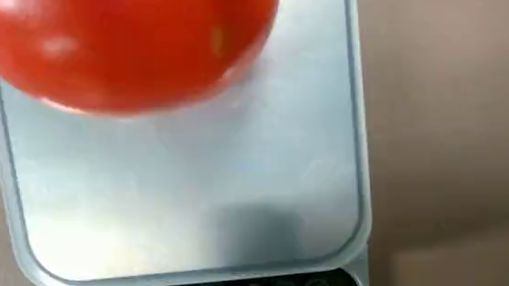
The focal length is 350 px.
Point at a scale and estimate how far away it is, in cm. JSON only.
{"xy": [140, 213], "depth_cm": 14.0}
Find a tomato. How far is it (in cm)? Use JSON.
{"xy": [124, 41], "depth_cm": 7.9}
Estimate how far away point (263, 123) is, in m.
0.137
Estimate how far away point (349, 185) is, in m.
0.139
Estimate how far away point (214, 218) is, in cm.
14.0
